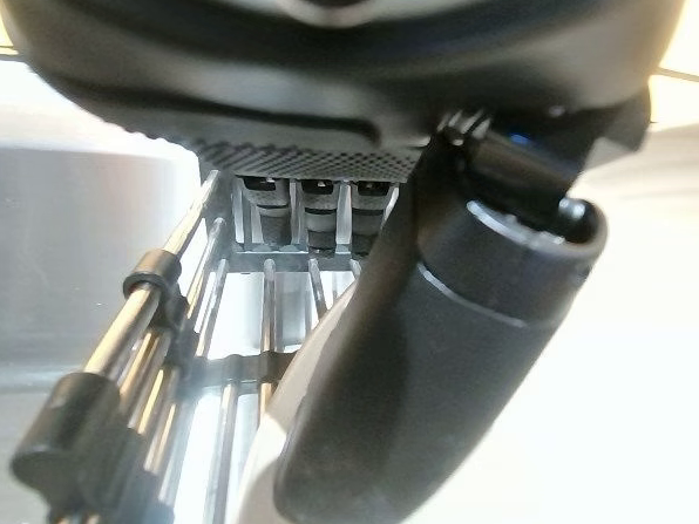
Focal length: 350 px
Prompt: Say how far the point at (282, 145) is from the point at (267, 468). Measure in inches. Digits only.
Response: 2.7

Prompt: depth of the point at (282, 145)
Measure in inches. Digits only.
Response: 2.7

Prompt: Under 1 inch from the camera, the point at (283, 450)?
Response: No.

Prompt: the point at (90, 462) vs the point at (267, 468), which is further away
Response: point at (267, 468)

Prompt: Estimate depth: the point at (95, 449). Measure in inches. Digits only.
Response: 2.3

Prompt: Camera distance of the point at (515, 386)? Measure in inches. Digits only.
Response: 2.3

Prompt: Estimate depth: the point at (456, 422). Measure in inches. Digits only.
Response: 2.3

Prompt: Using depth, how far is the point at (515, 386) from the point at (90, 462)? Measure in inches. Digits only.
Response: 2.7

